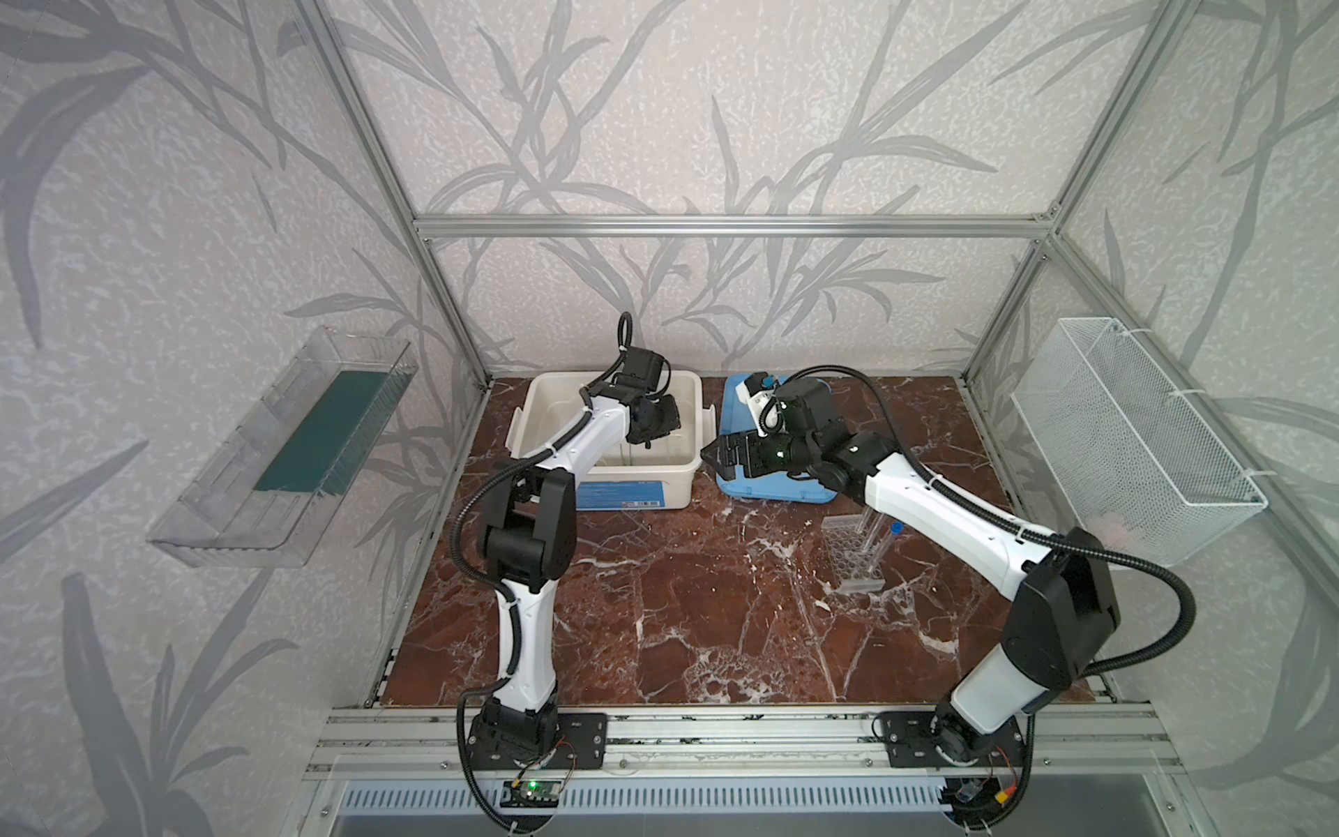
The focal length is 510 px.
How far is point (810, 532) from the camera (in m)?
0.98
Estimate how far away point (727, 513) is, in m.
1.00
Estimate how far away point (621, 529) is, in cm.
98.2
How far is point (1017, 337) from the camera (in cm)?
111.8
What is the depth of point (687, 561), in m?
0.94
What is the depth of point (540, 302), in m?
1.12
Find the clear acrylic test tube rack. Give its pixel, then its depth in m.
(844, 537), 0.940 m
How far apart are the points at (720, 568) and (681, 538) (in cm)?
9.4
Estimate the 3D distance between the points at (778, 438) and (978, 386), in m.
0.81
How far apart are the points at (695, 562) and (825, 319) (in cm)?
61.6
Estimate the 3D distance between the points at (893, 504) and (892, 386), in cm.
72.1
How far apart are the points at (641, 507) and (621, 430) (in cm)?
31.8
